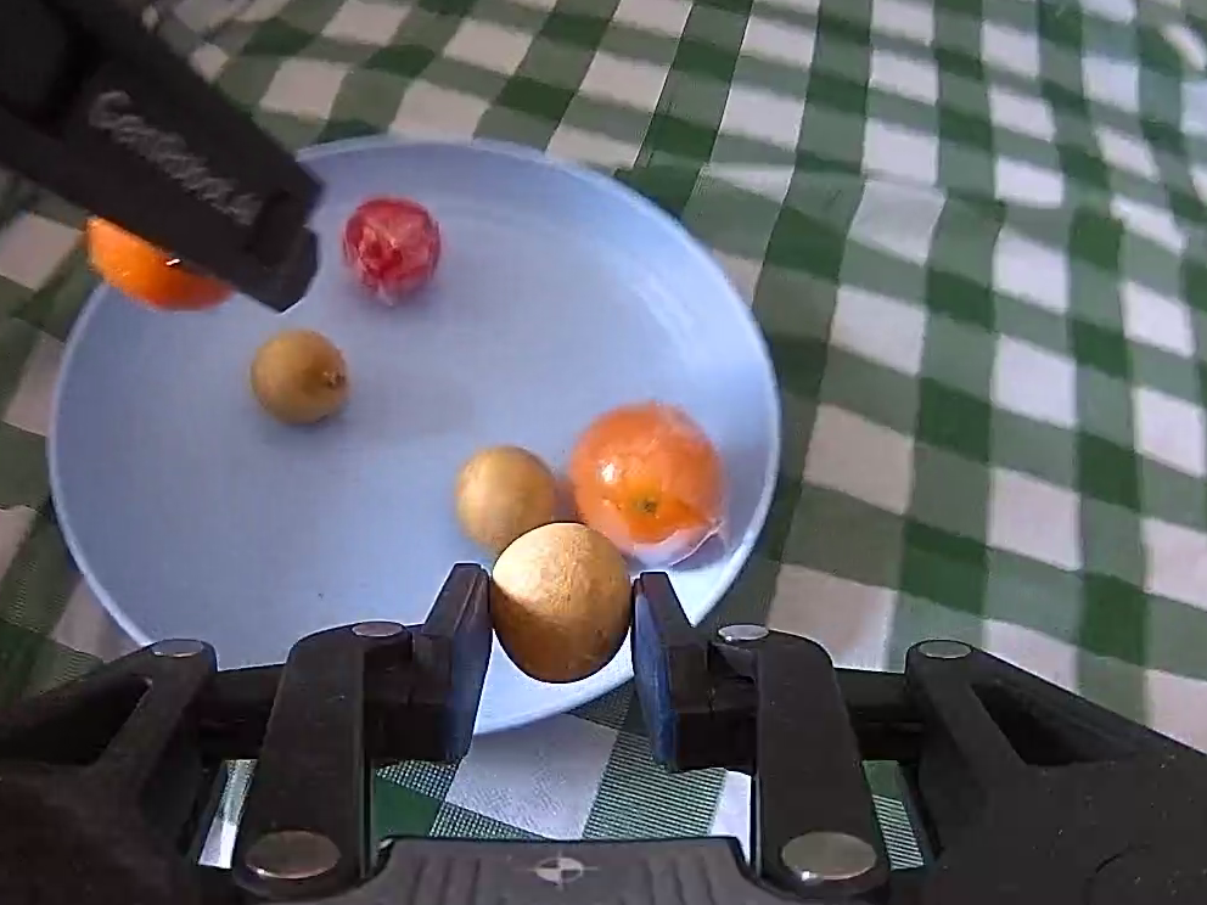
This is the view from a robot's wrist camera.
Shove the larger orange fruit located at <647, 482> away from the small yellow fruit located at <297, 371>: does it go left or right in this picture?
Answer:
Right
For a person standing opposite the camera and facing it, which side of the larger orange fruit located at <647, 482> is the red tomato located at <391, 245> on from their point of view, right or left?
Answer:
Right
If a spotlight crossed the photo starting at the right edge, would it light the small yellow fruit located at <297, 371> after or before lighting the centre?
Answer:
After
